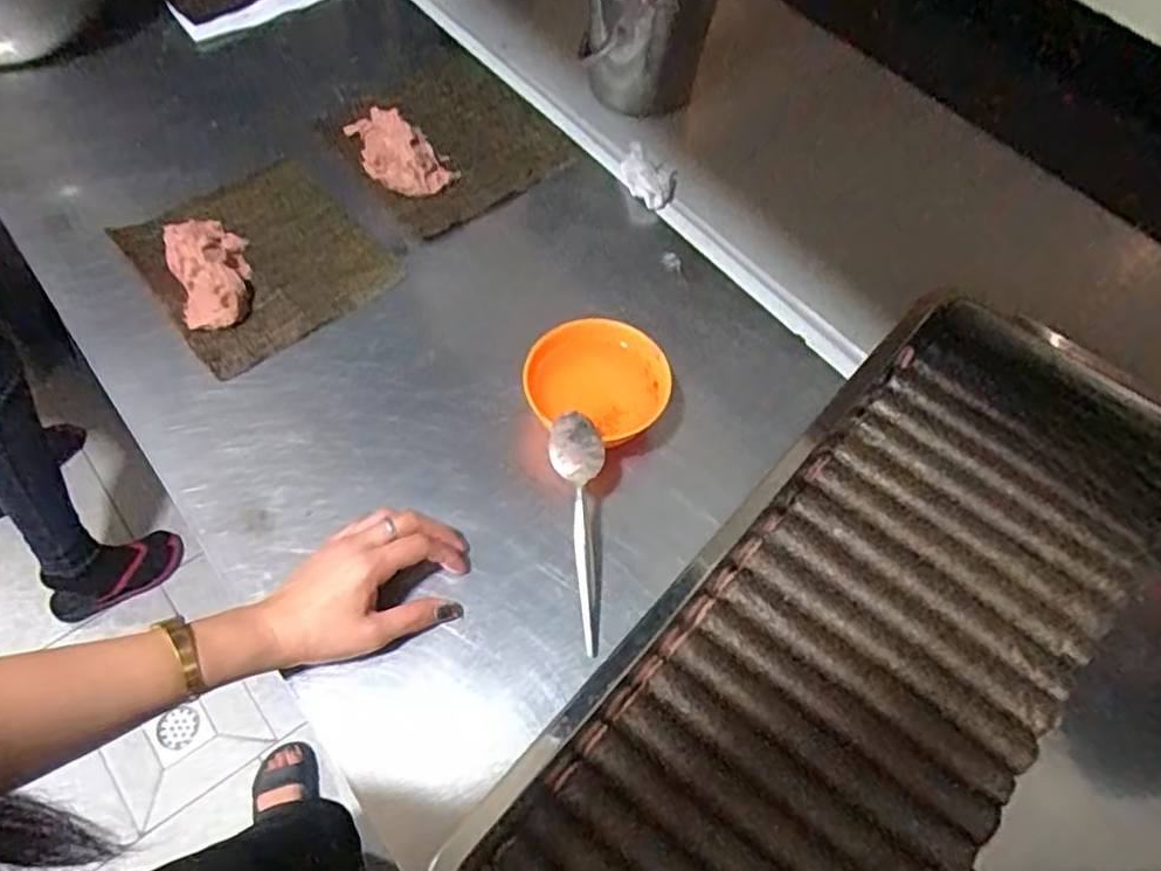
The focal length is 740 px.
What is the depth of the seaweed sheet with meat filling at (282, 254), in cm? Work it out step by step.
Edges: (165, 309), (343, 207)
Real size across the view ≈ 18.5 cm
Size in the image = √((343 - 165)² + (309 - 207)²) = 205 px
Depth = focal length · real size / size in the image = 740 · 18.5 / 205 = 66.8 cm
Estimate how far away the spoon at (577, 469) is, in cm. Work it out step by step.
Edges: (587, 419), (587, 655)
Real size across the view ≈ 16.4 cm
Size in the image = 655 - 419 = 236 px
Depth = focal length · real size / size in the image = 740 · 16.4 / 236 = 51.4 cm
